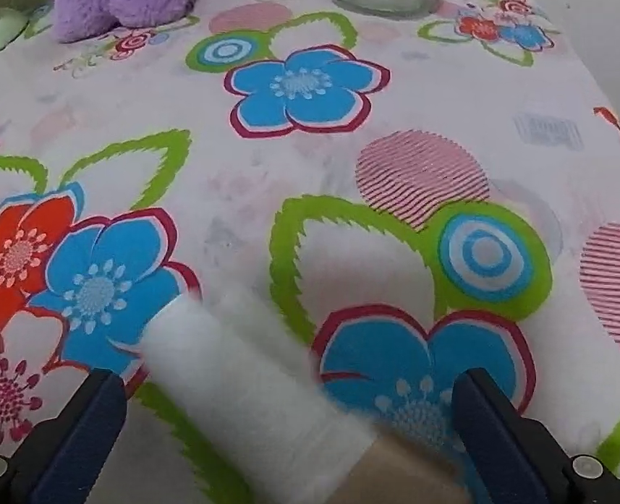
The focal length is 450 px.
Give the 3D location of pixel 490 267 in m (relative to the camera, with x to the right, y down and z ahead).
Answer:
(0.061, 0.005, 0.142)

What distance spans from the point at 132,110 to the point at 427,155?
151mm

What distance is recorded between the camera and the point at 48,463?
67 millimetres

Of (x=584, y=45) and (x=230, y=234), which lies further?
(x=584, y=45)

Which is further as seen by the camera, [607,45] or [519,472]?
[607,45]

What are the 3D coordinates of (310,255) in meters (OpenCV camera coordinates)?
(0.000, 0.001, 0.149)

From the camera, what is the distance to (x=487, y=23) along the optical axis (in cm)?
26.6

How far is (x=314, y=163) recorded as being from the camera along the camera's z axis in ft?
0.582

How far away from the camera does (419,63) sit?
0.744 ft

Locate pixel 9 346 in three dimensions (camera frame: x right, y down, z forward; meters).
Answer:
(-0.106, 0.034, 0.130)

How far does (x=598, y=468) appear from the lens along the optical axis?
0.222 feet

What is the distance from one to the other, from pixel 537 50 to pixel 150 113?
0.241 m

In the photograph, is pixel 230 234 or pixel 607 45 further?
pixel 607 45

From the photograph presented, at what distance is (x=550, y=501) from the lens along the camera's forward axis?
0.062 m

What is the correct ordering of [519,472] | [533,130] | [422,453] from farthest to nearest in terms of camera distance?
[533,130], [422,453], [519,472]

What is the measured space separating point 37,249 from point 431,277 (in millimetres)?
151

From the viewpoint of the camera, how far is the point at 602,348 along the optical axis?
12.0cm

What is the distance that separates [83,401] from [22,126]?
0.209 m

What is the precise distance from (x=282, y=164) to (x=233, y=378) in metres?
0.101

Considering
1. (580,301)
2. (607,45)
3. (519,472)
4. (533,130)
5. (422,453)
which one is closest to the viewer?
(519,472)

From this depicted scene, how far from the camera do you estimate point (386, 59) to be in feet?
0.755

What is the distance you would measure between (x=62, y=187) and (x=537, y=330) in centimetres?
20.0

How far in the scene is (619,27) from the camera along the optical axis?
0.353m
